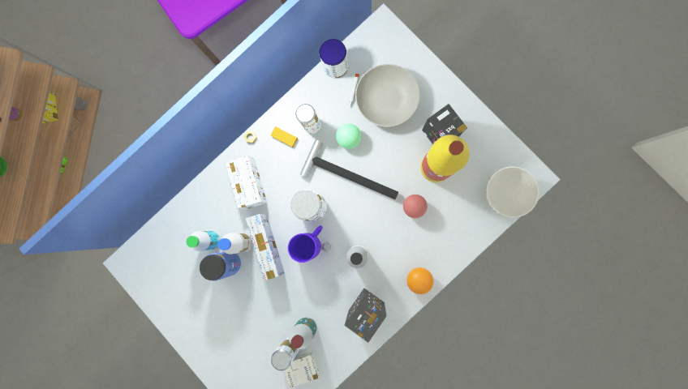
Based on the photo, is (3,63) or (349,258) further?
(3,63)

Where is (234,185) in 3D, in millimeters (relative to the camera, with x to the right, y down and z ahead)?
(-302, -26, 1215)

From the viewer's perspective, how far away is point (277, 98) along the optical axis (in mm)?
1454

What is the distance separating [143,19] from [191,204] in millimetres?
1307

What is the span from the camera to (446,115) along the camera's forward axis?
1130 millimetres

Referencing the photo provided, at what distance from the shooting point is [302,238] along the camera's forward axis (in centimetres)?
126.0

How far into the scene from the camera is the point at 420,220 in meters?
1.246

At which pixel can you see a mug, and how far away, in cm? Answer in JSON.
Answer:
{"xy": [305, 245], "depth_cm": 125.8}

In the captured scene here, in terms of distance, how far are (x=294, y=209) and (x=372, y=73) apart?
45.6cm

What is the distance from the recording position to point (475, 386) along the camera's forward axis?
188.9cm

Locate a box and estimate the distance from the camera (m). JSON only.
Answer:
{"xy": [302, 370], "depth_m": 1.207}

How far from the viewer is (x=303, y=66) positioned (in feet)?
4.628

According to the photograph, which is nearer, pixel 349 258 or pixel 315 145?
pixel 349 258

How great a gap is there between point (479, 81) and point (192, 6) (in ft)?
4.062

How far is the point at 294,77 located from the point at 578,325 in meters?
1.564

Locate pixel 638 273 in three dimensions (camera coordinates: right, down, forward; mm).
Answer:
(1259, 339, 1881)

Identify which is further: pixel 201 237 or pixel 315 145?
pixel 315 145

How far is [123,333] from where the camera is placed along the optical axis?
6.576ft

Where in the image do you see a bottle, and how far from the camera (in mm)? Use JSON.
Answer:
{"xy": [235, 242], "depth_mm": 1133}

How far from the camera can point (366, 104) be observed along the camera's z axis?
1.269m
